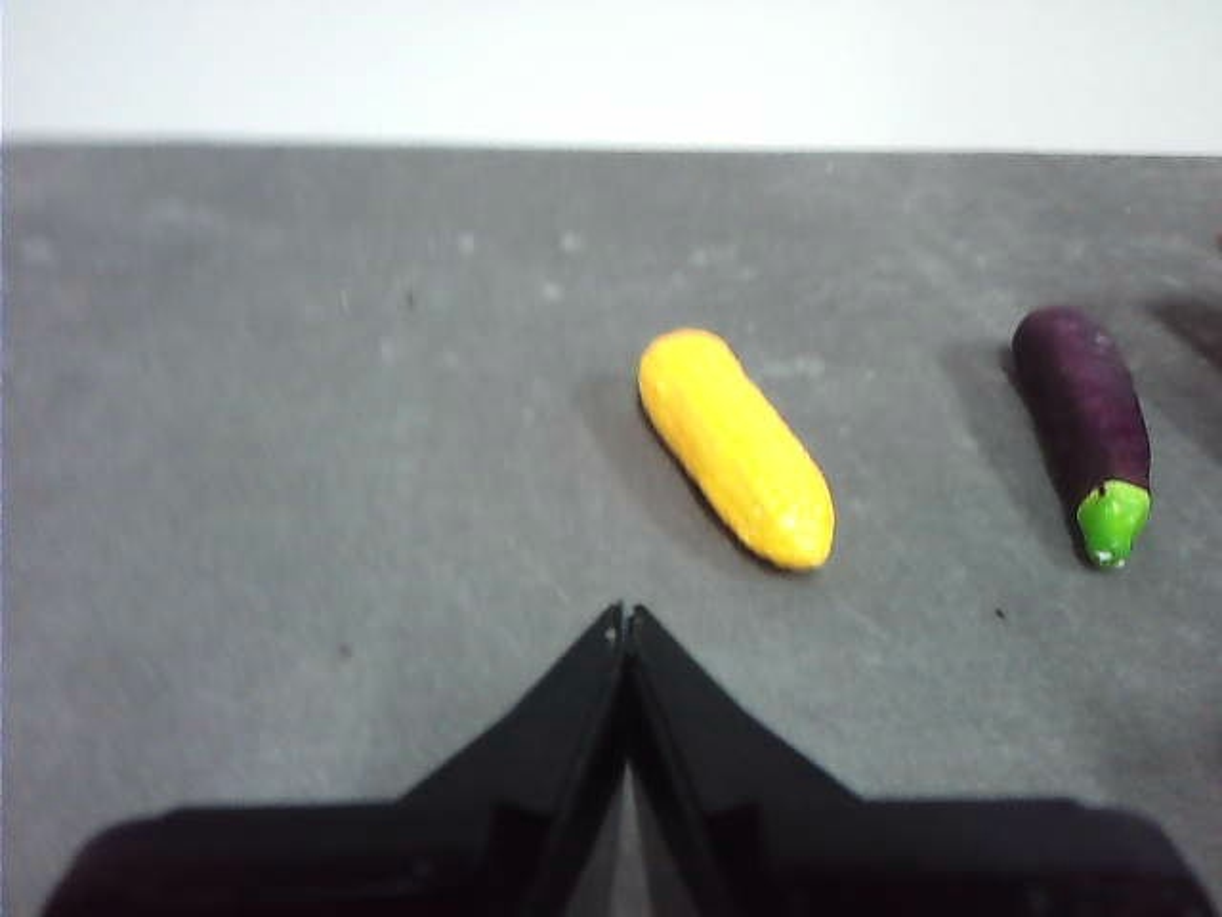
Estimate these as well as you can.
<question>I'm wondering whether the yellow vegetable at (x=736, y=446) is less wide than 2 centimeters. Yes or no?</question>
<answer>No.</answer>
<question>What's the distance from my viewpoint to the eggplant at (x=1087, y=432)?</question>
<answer>~35.0 centimeters.</answer>
